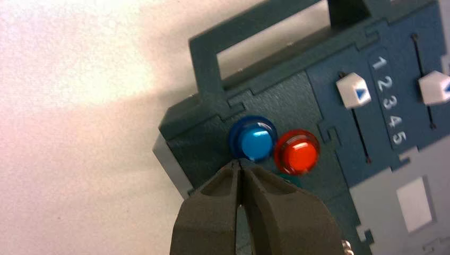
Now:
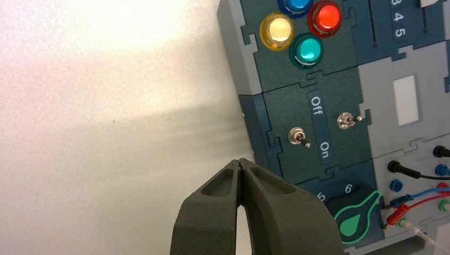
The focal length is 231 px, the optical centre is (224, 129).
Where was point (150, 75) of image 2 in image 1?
[98, 165]
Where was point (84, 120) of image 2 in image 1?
[18, 221]
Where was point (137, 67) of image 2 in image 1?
[81, 157]
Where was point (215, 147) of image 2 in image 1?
hidden
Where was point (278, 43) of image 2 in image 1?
hidden
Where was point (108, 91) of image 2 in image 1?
[46, 186]
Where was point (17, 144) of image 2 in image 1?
out of view
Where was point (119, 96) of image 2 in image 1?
[61, 191]
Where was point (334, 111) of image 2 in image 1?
hidden
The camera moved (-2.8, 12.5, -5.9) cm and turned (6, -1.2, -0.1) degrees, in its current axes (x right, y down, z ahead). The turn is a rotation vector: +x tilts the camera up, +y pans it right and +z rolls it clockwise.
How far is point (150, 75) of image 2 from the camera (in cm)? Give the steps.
Same point in image 1: (98, 165)
Lens distortion: small
Corrected for the turn = (98, 165) rotated by (-6, 1.2, 0.1) degrees = (101, 190)
Shift in y = 190 - 75 = 115 px
Pixels from centre = 190 - 129 = 61 px
Depth = (focal length * move down - pixels from centre * move ahead) / shift = (231 * 12.5 - 61 * (-5.9)) / 115 = (2887.5 - (-359.9)) / 115 = 3247.4 / 115 = 28.2 cm
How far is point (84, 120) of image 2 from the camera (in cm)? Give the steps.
Same point in image 1: (18, 221)
Lens distortion: small
Corrected for the turn = (18, 221) rotated by (-6, 1.2, 0.1) degrees = (17, 248)
Shift in y = 248 - 120 = 128 px
Pixels from centre = 248 - 129 = 119 px
Depth = (focal length * move down - pixels from centre * move ahead) / shift = (231 * 12.5 - 119 * (-5.9)) / 128 = (2887.5 - (-702.1)) / 128 = 3589.6 / 128 = 28.0 cm
